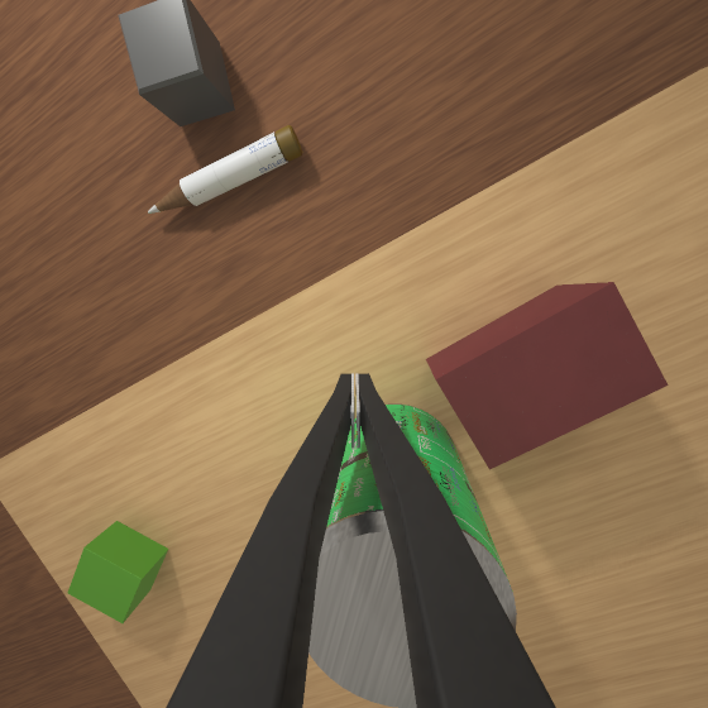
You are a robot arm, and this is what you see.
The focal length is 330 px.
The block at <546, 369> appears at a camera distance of 145 millimeters.
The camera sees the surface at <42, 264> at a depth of 218 millimeters.
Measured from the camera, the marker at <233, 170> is 179 millimeters away.
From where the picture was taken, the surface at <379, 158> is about 183 millimeters away.
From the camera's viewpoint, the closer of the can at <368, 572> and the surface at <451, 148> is the can at <368, 572>.
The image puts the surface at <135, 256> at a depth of 209 millimeters.
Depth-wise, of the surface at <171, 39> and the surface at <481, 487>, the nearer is the surface at <171, 39>.
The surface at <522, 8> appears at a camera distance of 163 millimeters.
